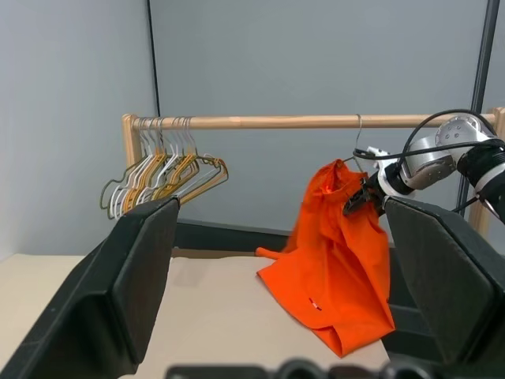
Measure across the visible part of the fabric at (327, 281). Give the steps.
True span ≈ 20.6 cm
Endpoints: (296, 318), (378, 224)
Span in the image = √((378 − 296)² + (318 − 224)²) = 125 px
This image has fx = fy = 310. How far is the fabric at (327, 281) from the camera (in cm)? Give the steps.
Depth = focal length × true span ÷ span in the image = 310 × 20.6 ÷ 125 = 51.1 cm
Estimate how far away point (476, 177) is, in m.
0.366
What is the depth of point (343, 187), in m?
0.530
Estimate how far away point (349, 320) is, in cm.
47.9
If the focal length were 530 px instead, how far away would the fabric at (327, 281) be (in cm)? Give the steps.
Depth = focal length × true span ÷ span in the image = 530 × 20.6 ÷ 125 = 87.3 cm
